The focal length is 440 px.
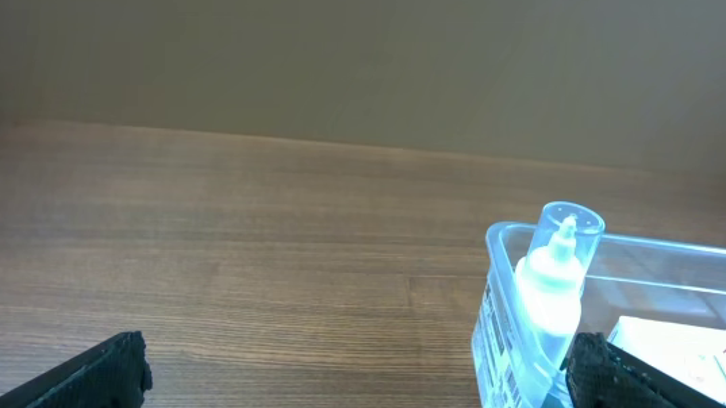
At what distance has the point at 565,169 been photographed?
630 millimetres

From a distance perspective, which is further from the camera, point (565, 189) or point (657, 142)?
point (657, 142)

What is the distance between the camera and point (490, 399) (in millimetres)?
267

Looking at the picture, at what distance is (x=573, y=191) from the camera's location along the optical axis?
0.573m

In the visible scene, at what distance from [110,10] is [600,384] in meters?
0.608

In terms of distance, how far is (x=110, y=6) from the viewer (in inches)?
20.01

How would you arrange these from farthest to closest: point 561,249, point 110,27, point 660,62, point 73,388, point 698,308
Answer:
point 660,62 → point 110,27 → point 698,308 → point 561,249 → point 73,388

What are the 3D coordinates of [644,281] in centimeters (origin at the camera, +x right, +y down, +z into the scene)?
(19.7, 5.4, 30.6)

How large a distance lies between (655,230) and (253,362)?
1.555ft

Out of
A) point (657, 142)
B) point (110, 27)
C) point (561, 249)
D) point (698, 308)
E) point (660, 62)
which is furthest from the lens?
point (657, 142)

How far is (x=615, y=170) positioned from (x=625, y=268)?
40.7 cm

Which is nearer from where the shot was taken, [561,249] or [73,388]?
[73,388]

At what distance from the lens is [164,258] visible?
0.373 meters

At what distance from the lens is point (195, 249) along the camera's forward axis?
38.8 centimetres

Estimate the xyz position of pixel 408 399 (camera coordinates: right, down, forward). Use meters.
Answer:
(0.030, 0.126, 0.284)

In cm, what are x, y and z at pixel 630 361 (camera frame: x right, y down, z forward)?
(4.7, 2.8, 7.7)

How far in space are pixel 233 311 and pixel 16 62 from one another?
46.9 cm

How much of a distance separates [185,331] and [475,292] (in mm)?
234

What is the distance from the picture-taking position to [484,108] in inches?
23.55

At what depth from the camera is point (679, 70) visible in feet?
1.903

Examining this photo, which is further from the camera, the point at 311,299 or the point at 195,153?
the point at 195,153

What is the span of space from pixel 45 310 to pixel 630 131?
0.713 metres

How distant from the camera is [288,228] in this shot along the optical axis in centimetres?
43.1
